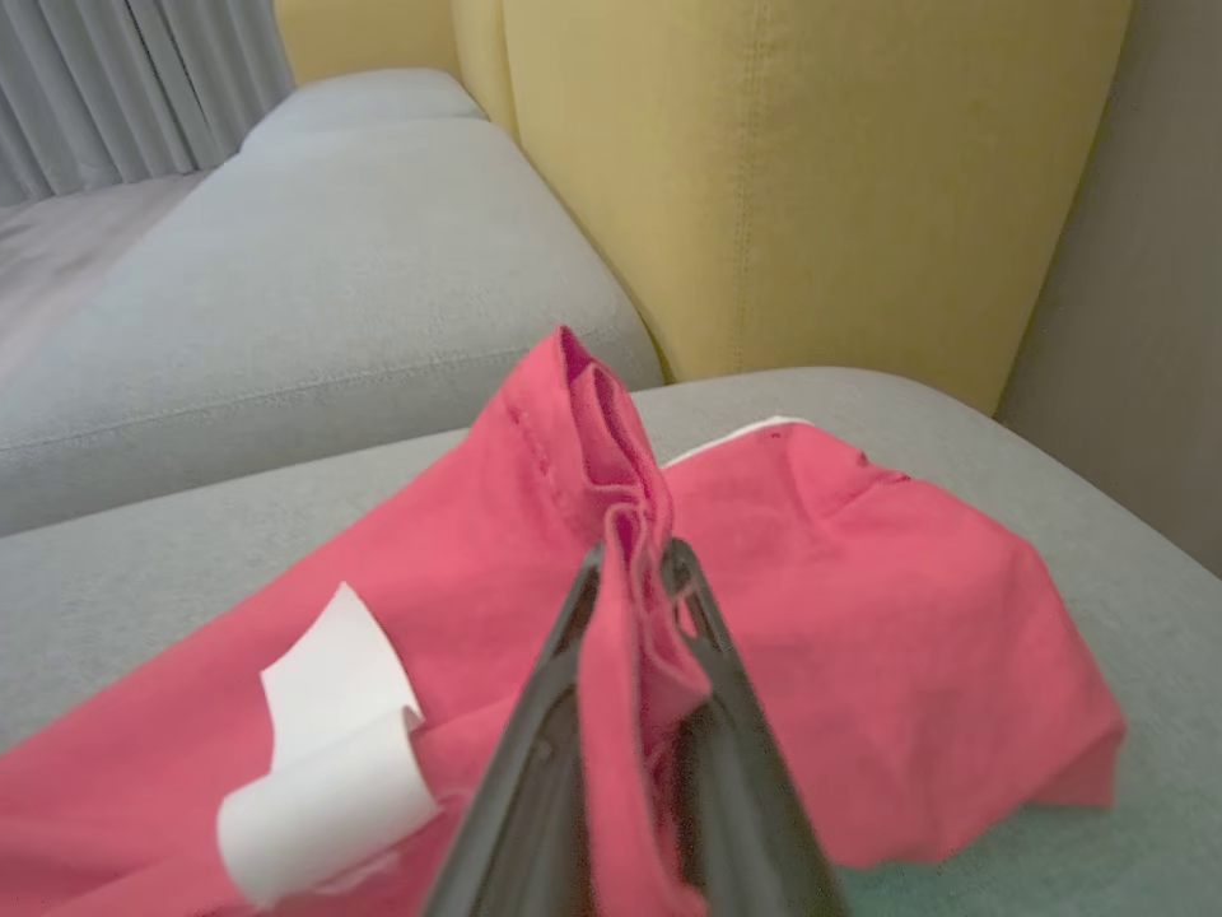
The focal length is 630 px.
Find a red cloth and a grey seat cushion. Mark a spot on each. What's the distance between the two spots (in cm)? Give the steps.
Red cloth: pixel (940, 708), depth: about 15.0 cm
Grey seat cushion: pixel (317, 316), depth: about 50.3 cm
Gap in the image plane: about 38.6 cm
Depth gap = 50.3 - 15.0 = 35.3 cm
Distance = sqrt(gap in the image plane^2 + depth gap^2) = sqrt(38.6^2 + 35.3^2) = 52.3 cm
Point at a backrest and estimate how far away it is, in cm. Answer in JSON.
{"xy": [810, 157], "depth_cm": 39.7}
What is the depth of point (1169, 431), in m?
0.472
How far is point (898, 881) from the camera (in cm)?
15.4
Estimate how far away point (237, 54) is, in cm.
261.5
